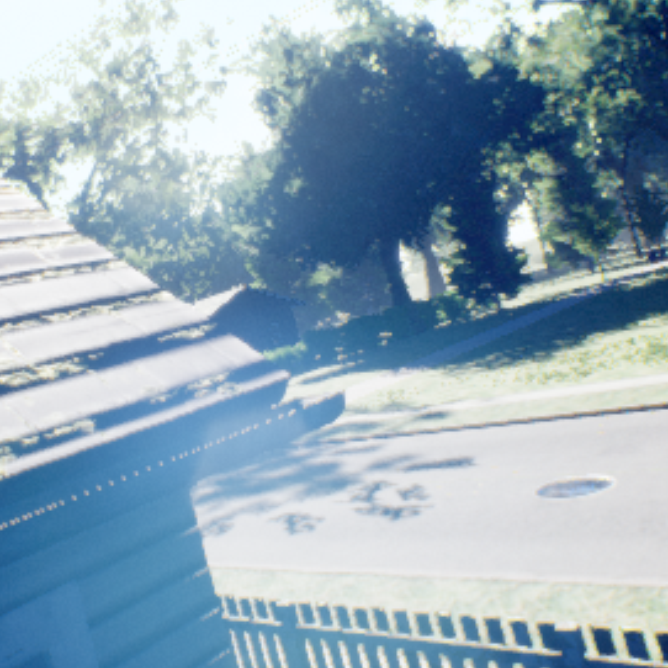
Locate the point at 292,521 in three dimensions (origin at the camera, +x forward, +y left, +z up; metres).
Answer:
(15.09, 0.89, -3.48)

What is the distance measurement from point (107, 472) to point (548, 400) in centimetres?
1898

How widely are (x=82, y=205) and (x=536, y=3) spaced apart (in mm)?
22704

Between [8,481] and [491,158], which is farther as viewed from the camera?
[491,158]

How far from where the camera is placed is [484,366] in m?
31.7

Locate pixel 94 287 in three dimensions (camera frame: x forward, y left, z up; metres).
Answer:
(3.58, 1.14, 0.22)

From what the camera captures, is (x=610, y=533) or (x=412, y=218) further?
(x=412, y=218)

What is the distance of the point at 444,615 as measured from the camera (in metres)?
6.20

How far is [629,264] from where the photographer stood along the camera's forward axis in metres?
85.1

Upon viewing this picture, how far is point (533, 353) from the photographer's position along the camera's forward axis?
1250 inches

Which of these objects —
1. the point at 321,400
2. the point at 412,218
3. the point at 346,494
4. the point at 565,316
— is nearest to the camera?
the point at 321,400

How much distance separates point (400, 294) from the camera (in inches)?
2442

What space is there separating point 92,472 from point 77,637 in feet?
1.90

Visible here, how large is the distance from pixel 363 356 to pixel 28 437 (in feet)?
165

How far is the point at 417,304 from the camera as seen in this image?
207ft

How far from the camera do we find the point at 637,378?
2091cm

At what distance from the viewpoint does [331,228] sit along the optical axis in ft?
174

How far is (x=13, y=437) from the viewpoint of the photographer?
2.45 m

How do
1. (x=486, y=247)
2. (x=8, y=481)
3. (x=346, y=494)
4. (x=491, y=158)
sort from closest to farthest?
(x=8, y=481)
(x=346, y=494)
(x=486, y=247)
(x=491, y=158)

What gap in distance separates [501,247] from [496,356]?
29.5 metres

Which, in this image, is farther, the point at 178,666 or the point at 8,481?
the point at 178,666

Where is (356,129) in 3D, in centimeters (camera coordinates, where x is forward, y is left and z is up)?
(5261, -115, 1364)

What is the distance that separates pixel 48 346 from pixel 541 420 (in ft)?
55.9
